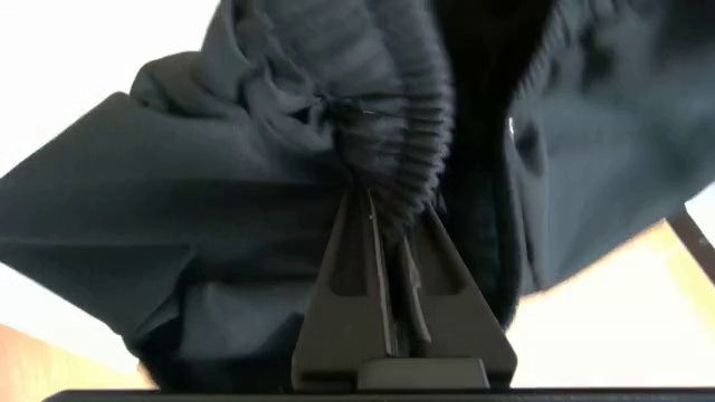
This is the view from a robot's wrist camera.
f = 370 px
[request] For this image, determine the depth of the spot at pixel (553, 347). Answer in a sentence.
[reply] The distance from the camera to the spot at pixel (553, 347) is 44.9 in.
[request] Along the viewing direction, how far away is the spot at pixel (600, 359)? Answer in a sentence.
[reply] The spot at pixel (600, 359) has a depth from the camera of 44.6 in.
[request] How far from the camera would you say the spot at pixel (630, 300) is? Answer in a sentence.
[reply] Relative to the camera, the spot at pixel (630, 300) sits at a depth of 47.4 in.
